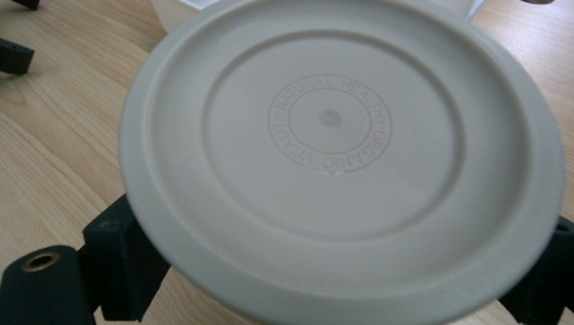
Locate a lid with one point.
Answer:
[341, 163]

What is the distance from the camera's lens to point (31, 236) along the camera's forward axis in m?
0.158

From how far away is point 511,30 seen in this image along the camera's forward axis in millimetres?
274

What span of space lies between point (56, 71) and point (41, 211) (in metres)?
0.126

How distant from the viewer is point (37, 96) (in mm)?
214

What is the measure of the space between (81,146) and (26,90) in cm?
7.9

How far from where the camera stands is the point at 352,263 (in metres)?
0.061

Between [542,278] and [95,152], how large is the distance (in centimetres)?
22.1

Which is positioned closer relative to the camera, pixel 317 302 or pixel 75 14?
pixel 317 302

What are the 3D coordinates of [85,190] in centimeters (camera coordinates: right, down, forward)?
(-11.9, 1.7, 17.3)

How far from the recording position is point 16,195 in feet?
0.560

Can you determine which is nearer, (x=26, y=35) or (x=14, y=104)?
(x=14, y=104)

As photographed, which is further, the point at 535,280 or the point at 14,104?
the point at 14,104

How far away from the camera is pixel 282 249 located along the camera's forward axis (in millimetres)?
62

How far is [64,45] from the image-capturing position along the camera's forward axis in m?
0.247

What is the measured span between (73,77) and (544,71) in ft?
1.244

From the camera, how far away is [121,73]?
229mm

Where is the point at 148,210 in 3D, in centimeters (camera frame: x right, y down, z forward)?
(-2.9, 1.0, 6.2)
